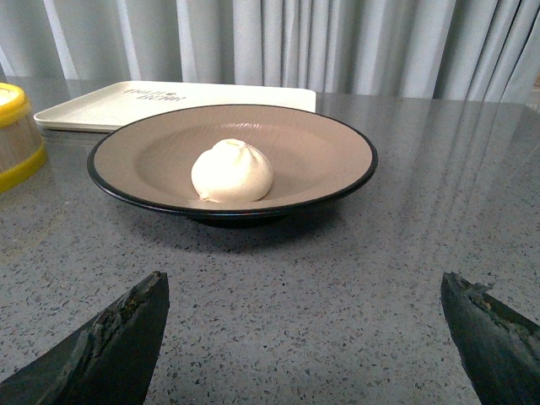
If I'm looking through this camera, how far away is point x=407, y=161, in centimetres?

37.4 cm

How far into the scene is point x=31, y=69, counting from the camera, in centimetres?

75.8 cm

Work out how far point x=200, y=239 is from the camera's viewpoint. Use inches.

9.5 in

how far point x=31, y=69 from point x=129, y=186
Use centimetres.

76.8 cm

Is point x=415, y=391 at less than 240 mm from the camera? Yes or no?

yes

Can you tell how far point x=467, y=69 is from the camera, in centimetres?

61.9 cm

